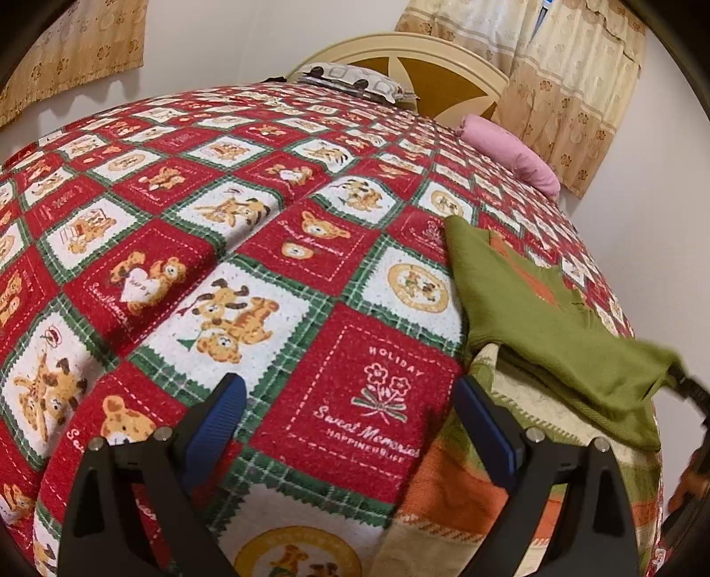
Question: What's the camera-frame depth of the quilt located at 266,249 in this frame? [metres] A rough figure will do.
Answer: 0.18

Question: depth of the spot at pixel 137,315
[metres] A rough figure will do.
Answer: 0.12

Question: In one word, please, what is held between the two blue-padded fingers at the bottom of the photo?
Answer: Nothing

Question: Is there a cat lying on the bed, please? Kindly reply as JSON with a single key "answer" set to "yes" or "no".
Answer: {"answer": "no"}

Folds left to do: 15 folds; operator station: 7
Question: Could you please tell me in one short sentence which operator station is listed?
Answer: The operator station listed is 7.

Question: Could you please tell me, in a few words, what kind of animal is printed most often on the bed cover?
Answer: Cartoon teddy bears

